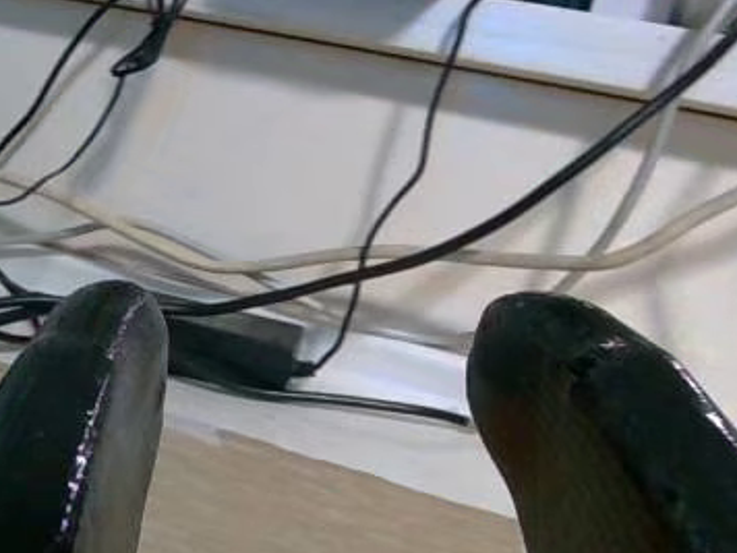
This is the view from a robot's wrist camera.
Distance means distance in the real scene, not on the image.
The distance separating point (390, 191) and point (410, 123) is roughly 0.042 metres.
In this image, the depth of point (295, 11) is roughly 0.469 metres.
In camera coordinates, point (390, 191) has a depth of 0.497 metres.
